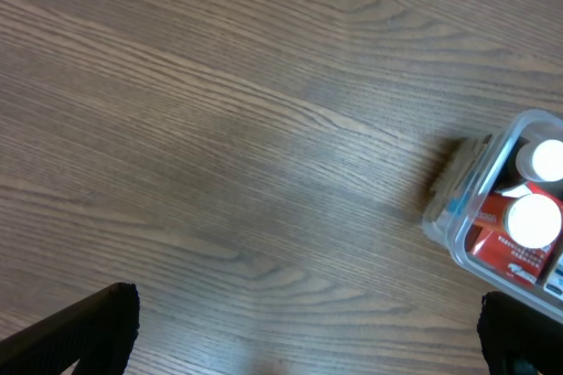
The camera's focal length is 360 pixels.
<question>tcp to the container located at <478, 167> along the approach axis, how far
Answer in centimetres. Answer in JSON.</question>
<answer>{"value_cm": 17.4}</answer>
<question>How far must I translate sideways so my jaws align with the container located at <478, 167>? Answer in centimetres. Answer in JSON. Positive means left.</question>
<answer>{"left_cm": -12.9}</answer>
